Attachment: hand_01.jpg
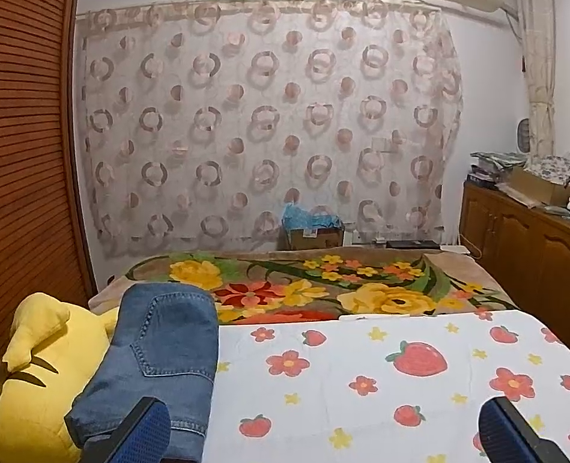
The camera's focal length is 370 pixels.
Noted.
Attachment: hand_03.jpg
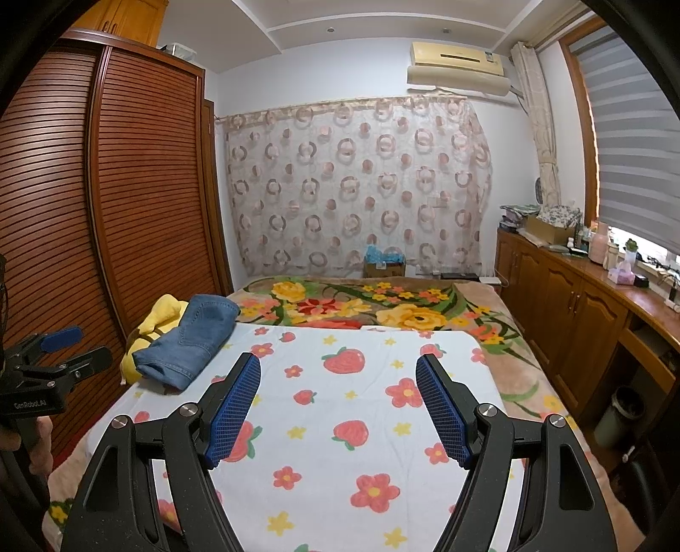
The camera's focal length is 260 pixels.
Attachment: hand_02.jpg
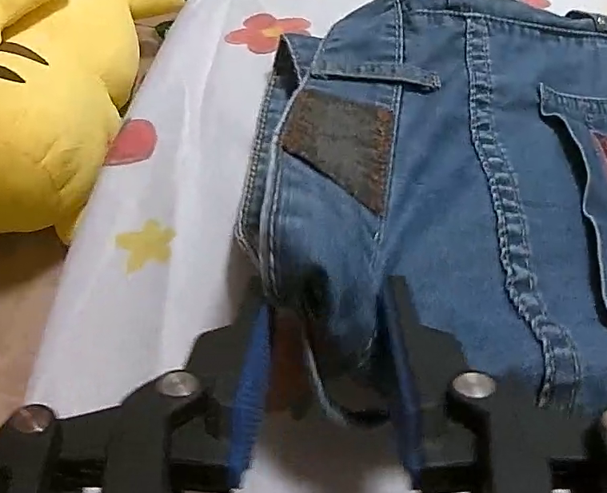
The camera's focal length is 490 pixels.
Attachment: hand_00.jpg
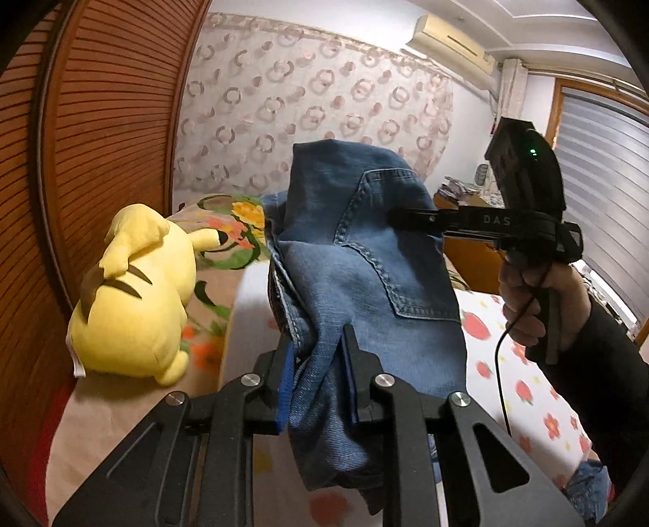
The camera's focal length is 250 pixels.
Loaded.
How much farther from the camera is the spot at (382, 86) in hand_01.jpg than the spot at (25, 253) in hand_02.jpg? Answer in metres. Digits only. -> 1.53
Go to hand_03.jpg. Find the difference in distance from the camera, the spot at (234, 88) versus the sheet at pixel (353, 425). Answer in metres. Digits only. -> 0.85
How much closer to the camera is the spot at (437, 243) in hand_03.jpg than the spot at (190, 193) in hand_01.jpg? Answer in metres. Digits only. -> 0.74
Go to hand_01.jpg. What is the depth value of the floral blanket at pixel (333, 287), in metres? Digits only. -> 1.21
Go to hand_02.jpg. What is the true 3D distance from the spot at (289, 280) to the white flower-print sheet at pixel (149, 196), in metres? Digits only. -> 0.10
